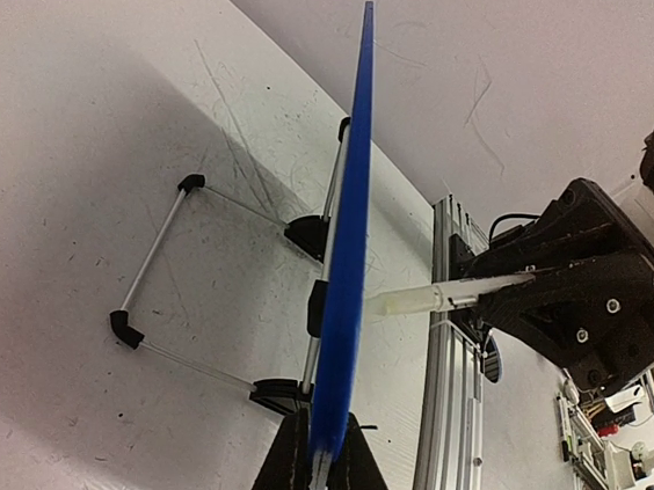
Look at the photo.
[request] Tell me the distance from the camera to the spot at pixel <363, 380>. (in inches) Tell me briefly.
[reply] The depth is 13.7 inches.
[request] If I drew a straight line from the spot at pixel <136, 404> to the board seen at <350, 187>, how long would it be, in inches? Tell me briefly.
[reply] Somewhere around 7.7 inches.
[request] Nearer to camera: the spot at pixel <399, 176>, or the board seen at <350, 187>? Tell me briefly.
[reply] That would be the board seen at <350, 187>.
